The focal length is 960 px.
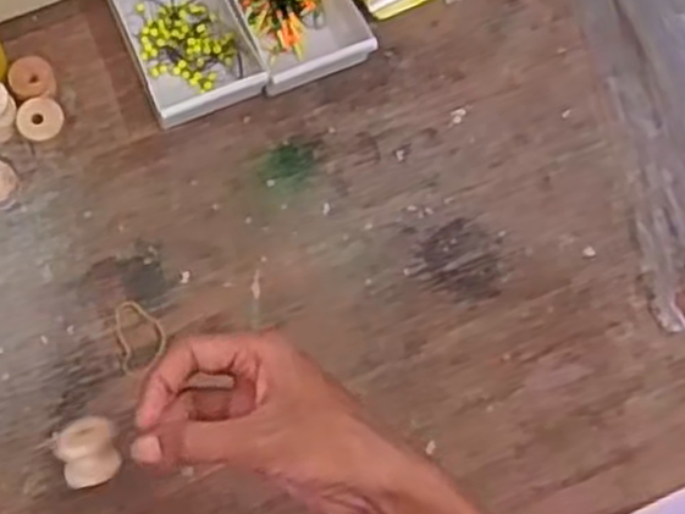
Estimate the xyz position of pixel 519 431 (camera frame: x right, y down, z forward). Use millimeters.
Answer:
(114, 114, 684)

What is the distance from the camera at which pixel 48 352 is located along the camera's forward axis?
0.646m

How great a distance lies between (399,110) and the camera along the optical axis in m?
0.729

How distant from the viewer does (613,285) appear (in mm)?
715

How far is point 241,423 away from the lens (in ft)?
1.518

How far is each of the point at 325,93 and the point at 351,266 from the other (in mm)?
135

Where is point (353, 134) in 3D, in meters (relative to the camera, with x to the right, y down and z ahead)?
(0.006, -0.091, 0.717)

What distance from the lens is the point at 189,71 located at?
2.305ft

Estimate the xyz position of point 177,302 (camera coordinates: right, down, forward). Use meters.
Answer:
(-0.116, 0.031, 0.664)

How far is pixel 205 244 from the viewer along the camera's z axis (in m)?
0.679

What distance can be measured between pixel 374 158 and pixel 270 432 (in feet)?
0.991

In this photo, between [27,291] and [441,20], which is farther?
[441,20]

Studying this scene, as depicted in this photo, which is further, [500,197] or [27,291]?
[500,197]

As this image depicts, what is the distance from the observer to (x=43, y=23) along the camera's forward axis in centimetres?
70.4

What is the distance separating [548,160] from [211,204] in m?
0.249

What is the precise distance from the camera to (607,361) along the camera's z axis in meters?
0.704

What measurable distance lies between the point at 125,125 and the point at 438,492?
372 mm

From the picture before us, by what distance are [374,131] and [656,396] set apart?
0.862 ft

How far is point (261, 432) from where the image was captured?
46.2cm

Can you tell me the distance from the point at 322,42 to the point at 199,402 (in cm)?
32.7
